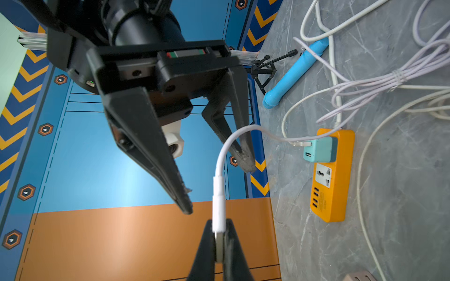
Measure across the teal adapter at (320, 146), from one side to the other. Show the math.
Real size ≈ 3.8 cm
Opposite edges: (320, 138), (320, 162)
Apparent size = 162 − 138 = 24 px
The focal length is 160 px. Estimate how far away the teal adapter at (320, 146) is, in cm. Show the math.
Distance from the camera = focal length × real size / apparent size = 160 × 3.8 / 24 = 25.3 cm
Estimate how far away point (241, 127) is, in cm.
12.9
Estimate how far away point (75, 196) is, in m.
0.50
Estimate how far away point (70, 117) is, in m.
0.58
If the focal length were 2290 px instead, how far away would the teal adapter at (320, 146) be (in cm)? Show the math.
Distance from the camera = focal length × real size / apparent size = 2290 × 3.8 / 24 = 362.6 cm
